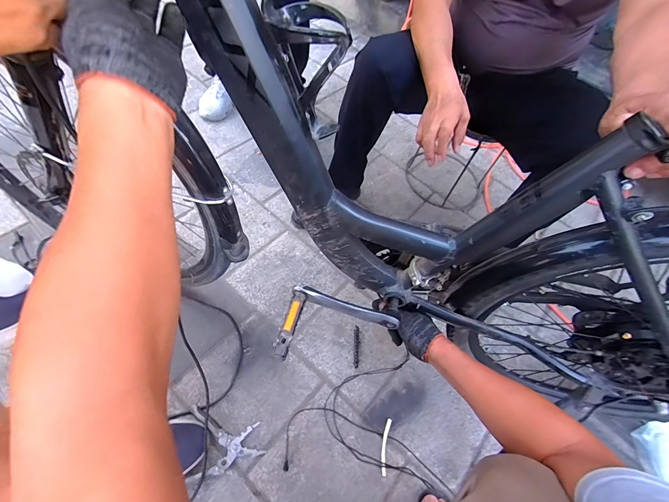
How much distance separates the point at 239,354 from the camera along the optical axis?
76.5 centimetres

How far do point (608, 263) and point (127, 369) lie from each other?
52.6 cm

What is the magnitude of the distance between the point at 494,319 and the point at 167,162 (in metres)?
1.03

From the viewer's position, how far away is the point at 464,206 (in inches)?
44.48

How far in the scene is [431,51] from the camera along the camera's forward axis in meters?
0.63

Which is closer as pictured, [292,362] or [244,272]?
[292,362]

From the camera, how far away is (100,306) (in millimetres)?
199

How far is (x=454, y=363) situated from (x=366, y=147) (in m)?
0.54

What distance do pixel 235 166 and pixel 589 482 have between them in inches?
43.02

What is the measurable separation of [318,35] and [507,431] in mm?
548

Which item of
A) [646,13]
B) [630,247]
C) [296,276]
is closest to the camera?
[630,247]

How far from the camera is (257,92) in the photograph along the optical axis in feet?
1.15

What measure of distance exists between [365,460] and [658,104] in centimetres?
75.5

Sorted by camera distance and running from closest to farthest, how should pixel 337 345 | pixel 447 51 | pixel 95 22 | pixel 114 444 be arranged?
pixel 114 444 < pixel 95 22 < pixel 447 51 < pixel 337 345

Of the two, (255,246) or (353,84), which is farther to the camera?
(255,246)

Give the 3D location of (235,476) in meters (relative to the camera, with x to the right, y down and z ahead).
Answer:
(-0.203, 0.462, 0.647)

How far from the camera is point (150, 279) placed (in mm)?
231

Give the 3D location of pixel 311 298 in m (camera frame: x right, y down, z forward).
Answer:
(-0.038, 0.079, 0.522)

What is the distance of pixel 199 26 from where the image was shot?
1.033 feet

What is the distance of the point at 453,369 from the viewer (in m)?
0.53

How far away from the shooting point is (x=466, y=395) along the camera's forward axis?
20.41 inches

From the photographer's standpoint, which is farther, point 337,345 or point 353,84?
point 337,345

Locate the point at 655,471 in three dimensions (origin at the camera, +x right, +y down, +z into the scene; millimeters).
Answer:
(767, 528, 756)
